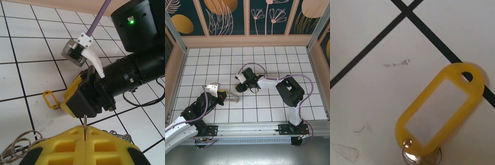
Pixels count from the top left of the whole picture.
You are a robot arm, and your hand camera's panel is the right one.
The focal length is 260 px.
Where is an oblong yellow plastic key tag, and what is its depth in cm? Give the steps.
Location: (439, 107)
Endpoints: (409, 144), (477, 66)
Size in pixels = sqrt((477 - 409)^2 + (144 - 66)^2) = 103 px
Physical size: about 4.7 cm
Distance from the camera = focal length * physical size / size in pixels = 260 * 4.7 / 103 = 11.9 cm
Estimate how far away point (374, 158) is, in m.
0.127
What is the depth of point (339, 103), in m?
0.139
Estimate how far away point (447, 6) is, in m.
0.126
